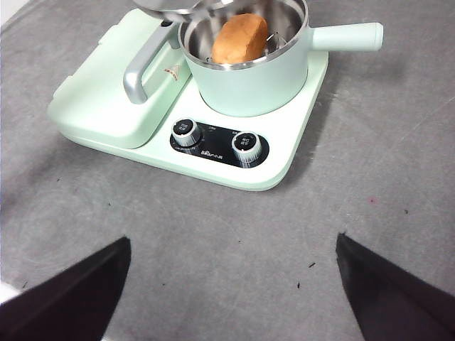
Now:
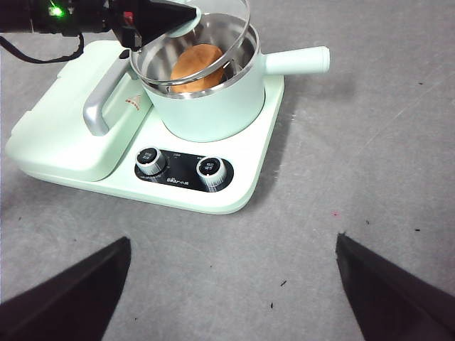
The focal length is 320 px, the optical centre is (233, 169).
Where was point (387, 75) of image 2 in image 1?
[441, 58]
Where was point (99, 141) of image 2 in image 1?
[137, 109]
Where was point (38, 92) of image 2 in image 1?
[78, 59]
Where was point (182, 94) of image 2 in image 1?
[222, 65]
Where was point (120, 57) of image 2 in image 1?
[162, 24]
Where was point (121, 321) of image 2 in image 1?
[150, 285]
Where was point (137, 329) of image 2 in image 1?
[164, 294]
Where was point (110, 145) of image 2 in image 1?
[147, 114]
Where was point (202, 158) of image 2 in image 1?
[237, 132]
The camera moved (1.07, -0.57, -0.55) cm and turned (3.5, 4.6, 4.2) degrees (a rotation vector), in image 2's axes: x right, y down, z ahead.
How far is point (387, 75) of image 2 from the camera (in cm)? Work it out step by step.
Same point in image 1: (441, 58)
Lens distortion: small
Without the rotation = (441, 58) rotated by (-3.5, -4.6, -4.2) degrees = (395, 71)
Disparity in x = 395 - 387 = 8 px, too small to triangulate
Estimated depth: about 51.5 cm
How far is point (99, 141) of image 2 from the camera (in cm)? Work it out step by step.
Same point in image 1: (137, 109)
Lens distortion: small
Without the rotation = (137, 109) rotated by (-3.5, -4.6, -4.2) degrees = (106, 136)
Disparity in x = 106 - 99 = 7 px, too small to triangulate
Estimated depth: about 41.9 cm
